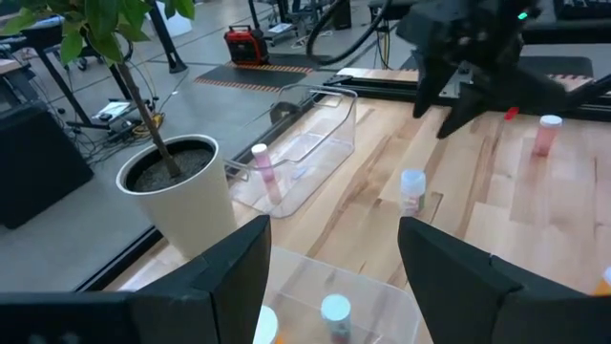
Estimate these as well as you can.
how far till the fingertips are even with the cap at (336, 304)
Measure in mm. Leave out the unit. 128
